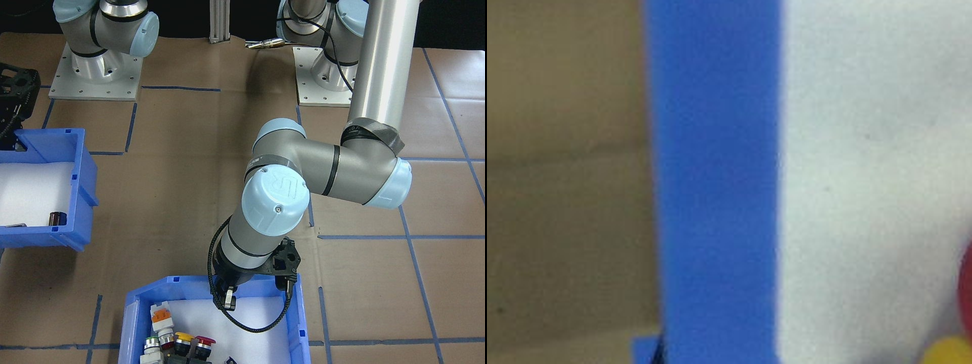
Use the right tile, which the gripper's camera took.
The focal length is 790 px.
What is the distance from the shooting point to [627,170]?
27.2 centimetres

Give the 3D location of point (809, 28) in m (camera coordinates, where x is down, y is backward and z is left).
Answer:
(-0.051, -0.264, -0.027)

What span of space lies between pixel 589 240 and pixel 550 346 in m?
0.047

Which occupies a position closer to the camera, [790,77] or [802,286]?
[790,77]

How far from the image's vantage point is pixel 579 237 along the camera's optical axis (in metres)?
0.279

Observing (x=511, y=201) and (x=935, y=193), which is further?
(x=935, y=193)

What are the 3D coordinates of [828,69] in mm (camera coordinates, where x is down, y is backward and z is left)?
(-39, -272, -33)

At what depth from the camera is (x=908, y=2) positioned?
269mm

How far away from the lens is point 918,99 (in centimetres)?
28.6

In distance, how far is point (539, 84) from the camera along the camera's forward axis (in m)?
0.251

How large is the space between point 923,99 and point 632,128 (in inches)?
4.08

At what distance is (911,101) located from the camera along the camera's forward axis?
0.937 ft

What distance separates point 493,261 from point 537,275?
0.055 ft

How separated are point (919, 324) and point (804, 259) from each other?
6.2 centimetres

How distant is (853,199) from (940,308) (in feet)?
0.218

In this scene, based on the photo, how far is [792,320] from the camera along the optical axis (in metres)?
0.316

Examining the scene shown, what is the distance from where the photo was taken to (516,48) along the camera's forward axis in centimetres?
24.5

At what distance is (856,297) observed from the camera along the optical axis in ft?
1.045

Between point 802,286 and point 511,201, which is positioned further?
point 802,286

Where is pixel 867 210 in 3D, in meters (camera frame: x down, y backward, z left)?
(0.010, -0.302, -0.050)

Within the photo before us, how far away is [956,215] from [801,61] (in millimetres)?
91
